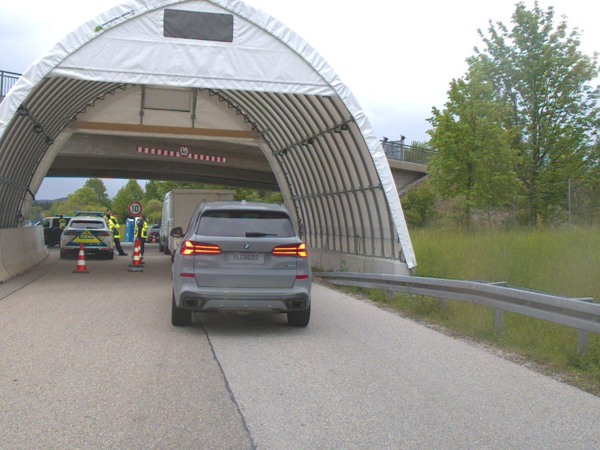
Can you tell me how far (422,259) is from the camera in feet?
58.6

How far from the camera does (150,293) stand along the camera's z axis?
14.0 m

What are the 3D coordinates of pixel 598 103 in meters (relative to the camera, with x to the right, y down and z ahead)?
(13.53, -5.26, 31.94)

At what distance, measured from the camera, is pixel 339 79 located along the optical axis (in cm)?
1672

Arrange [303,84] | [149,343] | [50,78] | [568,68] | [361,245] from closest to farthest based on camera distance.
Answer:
1. [149,343]
2. [50,78]
3. [303,84]
4. [361,245]
5. [568,68]

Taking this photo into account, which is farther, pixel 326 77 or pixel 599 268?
pixel 326 77

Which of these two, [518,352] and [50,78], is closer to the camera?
[518,352]

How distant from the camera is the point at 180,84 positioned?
51.7 feet

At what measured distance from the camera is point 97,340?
853cm

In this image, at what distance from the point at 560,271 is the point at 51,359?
30.4 ft

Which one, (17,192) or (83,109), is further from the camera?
(83,109)

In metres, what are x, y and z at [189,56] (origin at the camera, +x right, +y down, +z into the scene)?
(-2.53, -3.71, 15.87)

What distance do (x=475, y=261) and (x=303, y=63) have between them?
234 inches

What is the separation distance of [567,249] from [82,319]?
9.22m

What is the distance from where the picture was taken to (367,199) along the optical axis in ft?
63.4

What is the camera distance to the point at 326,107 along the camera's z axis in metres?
18.9

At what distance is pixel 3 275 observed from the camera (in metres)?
15.8

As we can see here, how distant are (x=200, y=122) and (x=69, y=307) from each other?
49.8 ft

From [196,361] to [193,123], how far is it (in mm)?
17742

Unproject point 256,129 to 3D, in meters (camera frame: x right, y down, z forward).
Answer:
(-1.66, -3.48, 26.46)

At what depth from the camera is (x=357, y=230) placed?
20.6 meters

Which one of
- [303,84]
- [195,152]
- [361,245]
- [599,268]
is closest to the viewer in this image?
[599,268]

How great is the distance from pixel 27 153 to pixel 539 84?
70.6 ft
